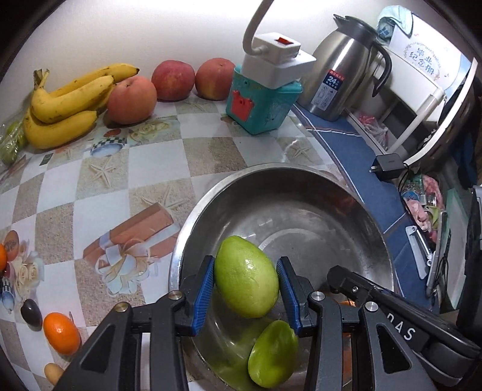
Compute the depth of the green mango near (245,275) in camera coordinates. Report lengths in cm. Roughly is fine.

10 cm

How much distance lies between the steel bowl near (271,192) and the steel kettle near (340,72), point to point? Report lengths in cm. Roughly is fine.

32 cm

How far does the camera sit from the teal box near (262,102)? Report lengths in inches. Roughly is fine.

8 in

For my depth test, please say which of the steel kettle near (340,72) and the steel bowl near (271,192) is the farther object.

the steel kettle

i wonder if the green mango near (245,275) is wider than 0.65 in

yep

